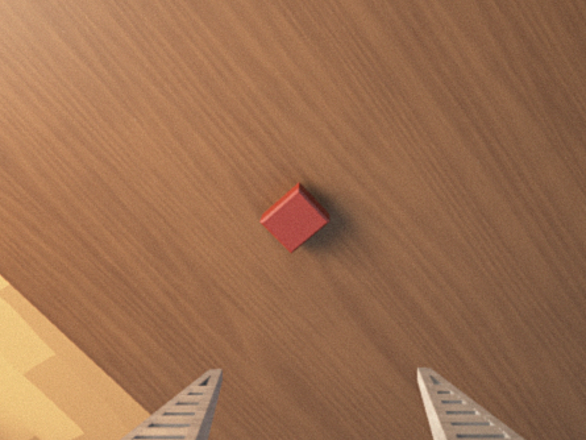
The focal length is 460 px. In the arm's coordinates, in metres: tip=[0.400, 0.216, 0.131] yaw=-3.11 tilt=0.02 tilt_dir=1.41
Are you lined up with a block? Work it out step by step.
Block: pixel (295, 218)
Going straight down, the gripper lands at: (319, 222)
Gap right in the picture ≈ -0.015 m
Gap up in the picture ≈ 0.009 m
Picture right, in the arm's axes = (cos(yaw), sin(yaw)) = (cos(-3.11), sin(-3.11)) = (-1.000, -0.032)
Picture up, in the arm's axes = (-sin(yaw), cos(yaw)) = (0.032, -1.000)
Move = gap right × picture right + gap up × picture up = -0.015 × (-1.000, -0.032) + 0.009 × (0.032, -1.000) = (0.015, -0.009) m
Goal = tip + move = (0.400, 0.216) + (0.015, -0.009) = (0.415, 0.207) m
Length of the move = √(0.015² + (-0.009)²) = 0.017 m
Lined up (within 0.02 m)? 0.017 < 0.02, so yes
